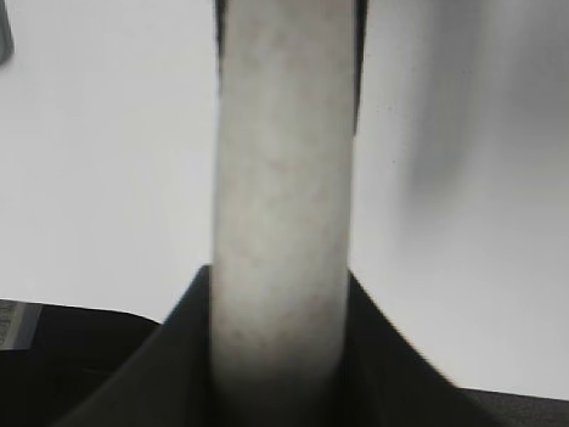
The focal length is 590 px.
Operator: I'd like the distance from the camera to the spot at pixel (255, 318). Measure in inches. Round it. Number only.
Robot: 3
Operator: Can you tell how far the spot at pixel (303, 423) is from the camera? Measure in inches. Round it. Number only.
Robot: 3
Operator: What's the depth to the spot at pixel (197, 342)? Measure in inches. Round it. Number only.
Robot: 4
Operator: Is the spot at pixel (1, 310) nearer to the camera than the spot at pixel (367, 234), or the other way round?
Robot: spot at pixel (367, 234)
